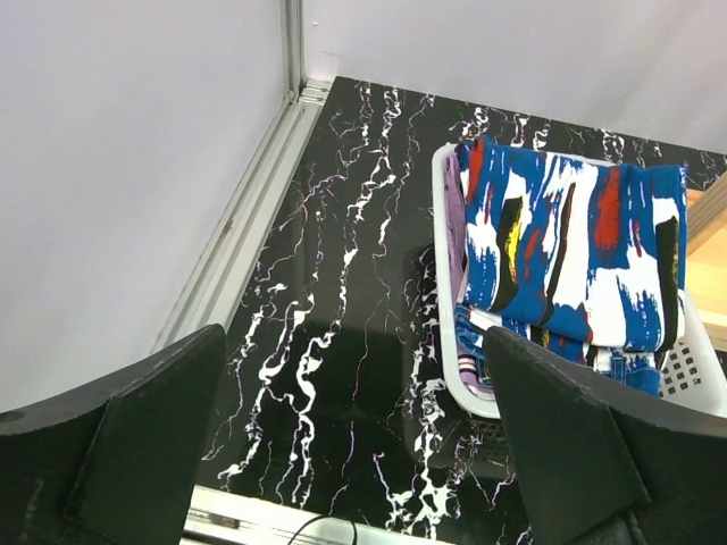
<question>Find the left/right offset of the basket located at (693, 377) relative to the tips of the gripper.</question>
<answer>31.5 cm right.</answer>
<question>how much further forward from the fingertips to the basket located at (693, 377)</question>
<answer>Approx. 11.8 cm.</answer>
